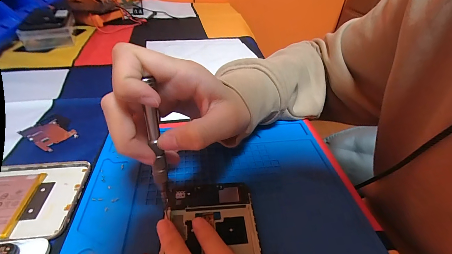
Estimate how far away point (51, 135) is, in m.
0.254
